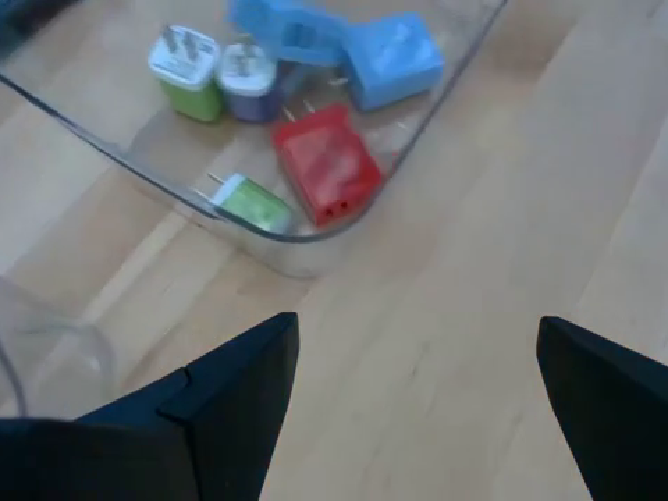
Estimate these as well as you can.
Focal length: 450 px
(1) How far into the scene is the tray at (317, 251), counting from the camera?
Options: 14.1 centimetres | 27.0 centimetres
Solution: 27.0 centimetres
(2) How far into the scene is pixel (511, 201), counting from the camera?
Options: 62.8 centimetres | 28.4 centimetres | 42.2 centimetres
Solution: 28.4 centimetres
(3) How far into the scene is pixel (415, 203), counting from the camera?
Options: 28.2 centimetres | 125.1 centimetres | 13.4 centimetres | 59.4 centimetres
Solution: 28.2 centimetres
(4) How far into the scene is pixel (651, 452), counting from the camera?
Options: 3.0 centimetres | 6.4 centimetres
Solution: 6.4 centimetres
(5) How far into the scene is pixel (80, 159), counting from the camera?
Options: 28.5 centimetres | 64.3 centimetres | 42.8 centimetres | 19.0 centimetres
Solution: 28.5 centimetres
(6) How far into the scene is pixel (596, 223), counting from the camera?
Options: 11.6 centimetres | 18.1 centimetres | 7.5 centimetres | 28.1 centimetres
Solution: 28.1 centimetres
